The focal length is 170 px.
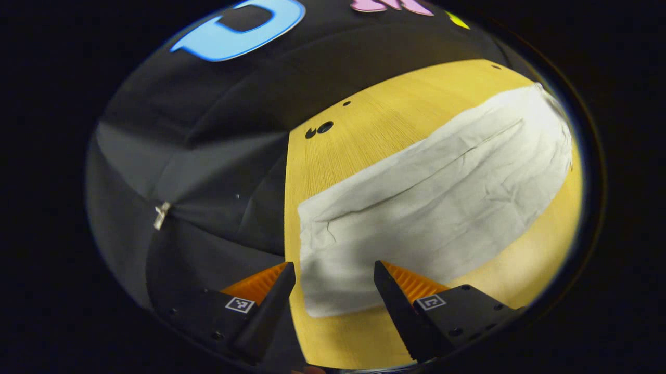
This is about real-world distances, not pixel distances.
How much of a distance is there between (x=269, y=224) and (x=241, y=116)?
0.428m

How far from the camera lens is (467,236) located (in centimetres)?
12.5

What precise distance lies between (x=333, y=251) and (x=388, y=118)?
32.5cm

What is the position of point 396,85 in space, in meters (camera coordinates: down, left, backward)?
(-0.381, -0.207, -0.406)

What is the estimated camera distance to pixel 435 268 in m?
0.127

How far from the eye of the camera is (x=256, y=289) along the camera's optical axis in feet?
0.272

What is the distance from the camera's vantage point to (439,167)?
18.8 centimetres

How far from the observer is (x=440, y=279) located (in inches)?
4.59

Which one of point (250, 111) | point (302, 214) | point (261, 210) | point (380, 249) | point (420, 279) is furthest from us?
point (261, 210)

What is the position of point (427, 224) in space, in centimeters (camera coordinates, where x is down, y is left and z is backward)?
(4.4, -10.6, -16.1)

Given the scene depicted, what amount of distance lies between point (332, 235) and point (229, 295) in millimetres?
168

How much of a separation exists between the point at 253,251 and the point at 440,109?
671mm

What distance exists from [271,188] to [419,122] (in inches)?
21.02

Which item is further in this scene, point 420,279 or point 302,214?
point 302,214

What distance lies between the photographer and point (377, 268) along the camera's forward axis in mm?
126

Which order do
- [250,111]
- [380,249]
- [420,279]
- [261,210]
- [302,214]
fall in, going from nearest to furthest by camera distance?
[420,279]
[380,249]
[302,214]
[250,111]
[261,210]

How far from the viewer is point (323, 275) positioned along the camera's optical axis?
0.188m

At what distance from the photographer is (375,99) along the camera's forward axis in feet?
1.336

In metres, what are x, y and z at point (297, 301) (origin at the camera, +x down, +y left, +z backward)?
(0.186, 0.051, -0.190)

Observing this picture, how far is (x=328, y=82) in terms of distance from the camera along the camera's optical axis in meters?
0.418

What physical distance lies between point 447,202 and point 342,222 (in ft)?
0.462

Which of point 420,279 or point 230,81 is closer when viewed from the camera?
point 420,279
